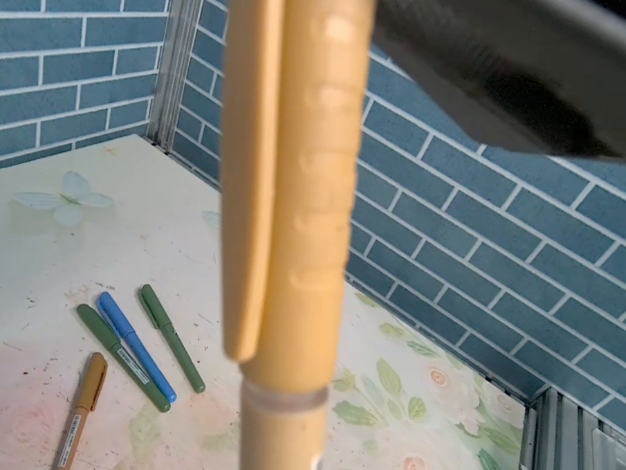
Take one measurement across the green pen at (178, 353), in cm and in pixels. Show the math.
Real size: about 13.0 cm
Edge pixels: (142, 287), (200, 392)
Size in pixels = sqrt((200 - 142)^2 + (392 - 287)^2) = 120 px
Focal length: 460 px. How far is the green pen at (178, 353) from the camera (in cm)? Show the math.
Distance = focal length * real size / size in pixels = 460 * 13.0 / 120 = 49.8 cm
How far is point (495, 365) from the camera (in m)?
0.701
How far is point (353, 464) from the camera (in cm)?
46.3
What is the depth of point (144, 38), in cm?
68.1
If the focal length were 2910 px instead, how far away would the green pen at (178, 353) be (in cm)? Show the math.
Distance = focal length * real size / size in pixels = 2910 * 13.0 / 120 = 315.2 cm
